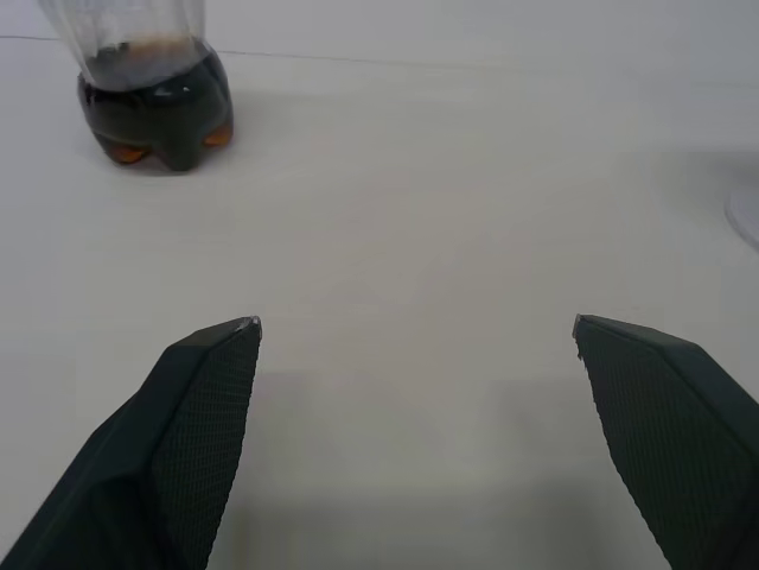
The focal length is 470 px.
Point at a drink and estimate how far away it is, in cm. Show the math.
Pixel: (174, 115)
Edges: (84, 110), (230, 101)
Size in the image = √((230 - 84)² + (110 - 101)²) = 146 px
Actual size ≈ 5.7 cm
Distance from the camera = focal length × actual size / size in the image = 470 × 5.7 / 146 = 18.3 cm
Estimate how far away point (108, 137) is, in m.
0.189
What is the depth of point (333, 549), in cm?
10.1
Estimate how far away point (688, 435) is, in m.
0.066
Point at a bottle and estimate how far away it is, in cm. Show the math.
Pixel: (151, 86)
Edges: (79, 95), (215, 54)
Size in the image = √((215 - 79)² + (95 - 54)²) = 142 px
Actual size ≈ 5.6 cm
Distance from the camera = focal length × actual size / size in the image = 470 × 5.6 / 142 = 18.5 cm
